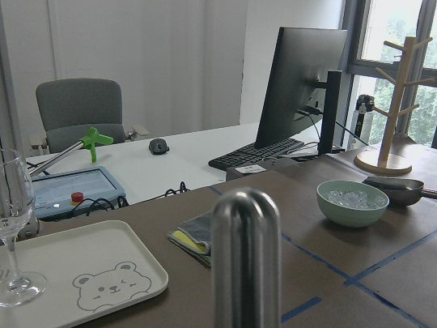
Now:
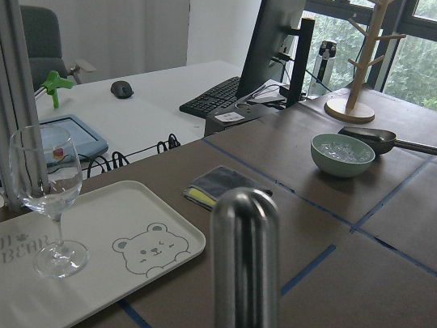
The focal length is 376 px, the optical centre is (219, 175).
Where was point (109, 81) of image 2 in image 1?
[150, 139]
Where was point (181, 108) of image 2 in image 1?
[210, 163]
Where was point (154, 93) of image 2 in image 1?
[188, 151]
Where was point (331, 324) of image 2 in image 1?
out of view
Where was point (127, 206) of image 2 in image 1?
[106, 243]
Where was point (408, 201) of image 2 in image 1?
[430, 256]
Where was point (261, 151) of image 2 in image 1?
hidden
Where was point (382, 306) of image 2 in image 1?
out of view
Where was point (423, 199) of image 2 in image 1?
out of view
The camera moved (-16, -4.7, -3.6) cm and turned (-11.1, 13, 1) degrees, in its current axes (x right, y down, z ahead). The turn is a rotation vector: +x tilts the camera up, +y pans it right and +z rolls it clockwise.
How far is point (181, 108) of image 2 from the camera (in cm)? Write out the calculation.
Same point in image 1: (210, 163)
Lens distortion: small
Without the rotation = (210, 163) rotated by (11.1, -13, -1) degrees = (120, 88)
Shift in x = 120 - 181 = -61 px
Pixels from centre = 120 - 219 = -99 px
Depth = (focal length × move right - pixels from centre × move ahead) / shift = (376 × (-16) - (-99) × (-3.6)) / (-61) = (-6016 - 356.4) / (-61) = -6372.4 / (-61) = 104.5 cm
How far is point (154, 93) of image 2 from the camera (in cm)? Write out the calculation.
Same point in image 1: (188, 151)
Lens distortion: small
Without the rotation = (188, 151) rotated by (11.1, -13, -1) degrees = (95, 74)
Shift in x = 95 - 154 = -59 px
Pixels from centre = 95 - 219 = -124 px
Depth = (focal length × move right - pixels from centre × move ahead) / shift = (376 × (-16) - (-124) × (-3.6)) / (-59) = (-6016 - 446.4) / (-59) = -6462.4 / (-59) = 109.5 cm
